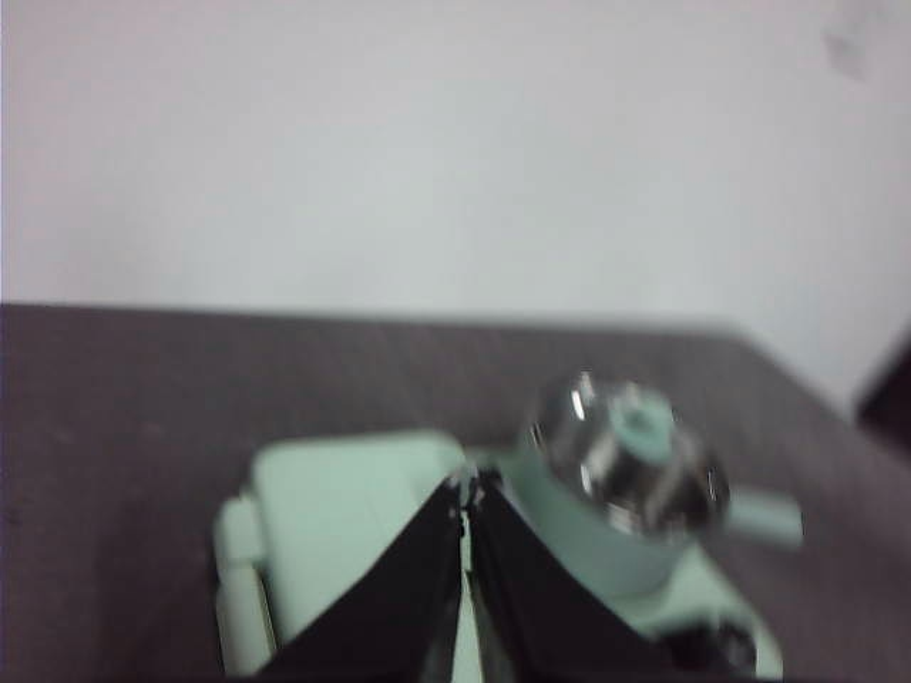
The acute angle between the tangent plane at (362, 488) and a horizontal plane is 0 deg.
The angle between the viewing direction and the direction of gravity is 59 deg.
